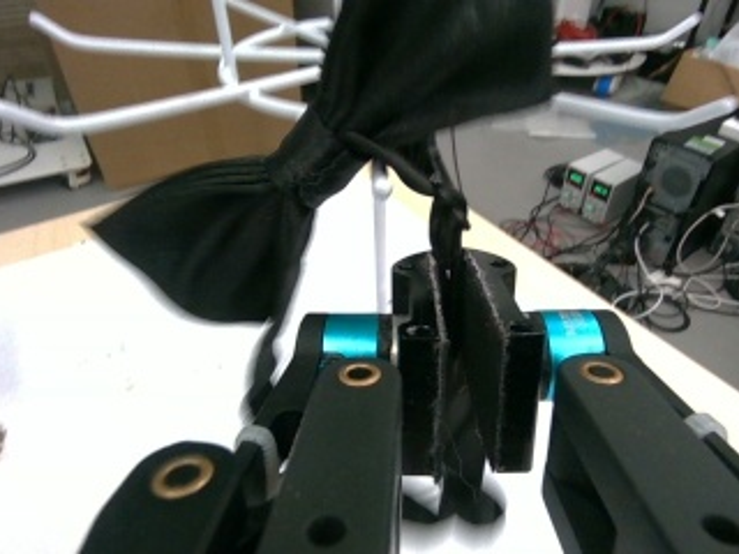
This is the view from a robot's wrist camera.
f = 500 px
Query: how about the point at 107,148, is it farther than 70 cm from the camera
(yes/no)
Result: Yes
Query: Estimate the distance from the camera to the point at 412,227. I need it in cm. Just the number.
Result: 45.2
Query: How far is it from the point at 183,368 over to the point at 31,257, in cm? Just the number.
Result: 22.6
Query: Is it the case that the point at 723,303 lies farther from the camera than the point at 45,169? (yes/no)
Result: No
Query: What is the depth separation between the point at 229,476 and the point at 183,368, the farther of the two, in cm? Just the number.
Result: 27.7
Query: Measure the point at 412,227 to the point at 723,303, straight line. I need it in cm. Just the number.
Result: 127.7
Query: What's the camera depth reading for the point at 31,257, in cm? Just the number.
Result: 45.2
